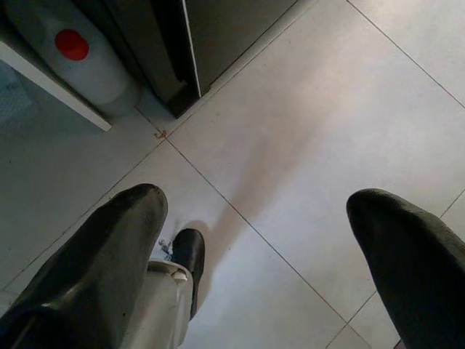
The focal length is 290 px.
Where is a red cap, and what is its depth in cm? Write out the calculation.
Pixel: (81, 54)
Edges: (62, 54), (81, 35)
Size in pixels = √((81 − 62)² + (54 − 35)²) = 27 px
True size ≈ 4.3 cm
Depth = focal length × true size ÷ size in pixels = 290 × 4.3 ÷ 27 = 46.2 cm
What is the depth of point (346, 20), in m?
0.754
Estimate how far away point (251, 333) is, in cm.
63.8
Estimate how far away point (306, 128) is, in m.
0.703
